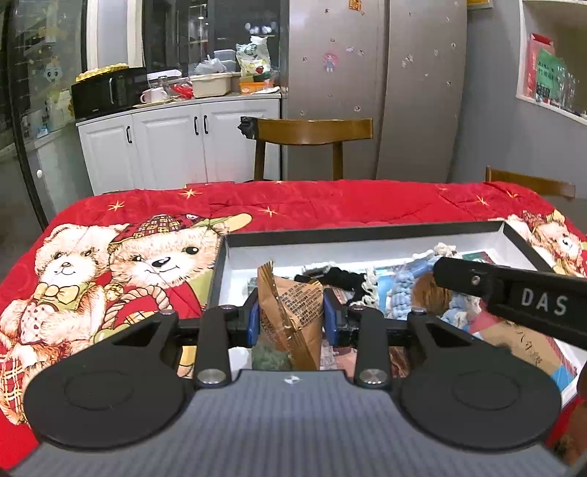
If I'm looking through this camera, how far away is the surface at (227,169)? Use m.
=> 1.62 metres.
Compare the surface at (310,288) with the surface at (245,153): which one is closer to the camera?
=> The surface at (310,288).
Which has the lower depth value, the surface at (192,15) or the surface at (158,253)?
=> The surface at (158,253).
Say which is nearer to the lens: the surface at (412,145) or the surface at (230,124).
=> The surface at (412,145).
